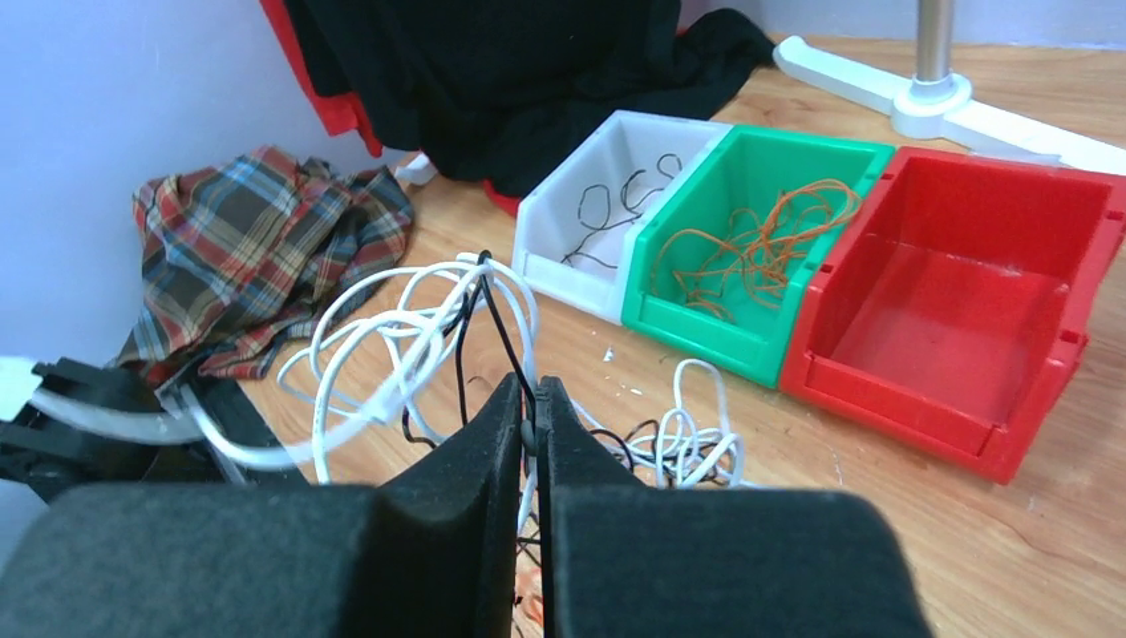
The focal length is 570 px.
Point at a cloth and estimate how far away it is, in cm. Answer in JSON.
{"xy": [267, 231], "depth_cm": 56.3}
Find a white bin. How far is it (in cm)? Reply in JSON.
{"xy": [588, 209], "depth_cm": 52.4}
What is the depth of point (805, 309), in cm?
32.9
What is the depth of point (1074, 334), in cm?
26.3
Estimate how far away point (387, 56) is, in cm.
50.6
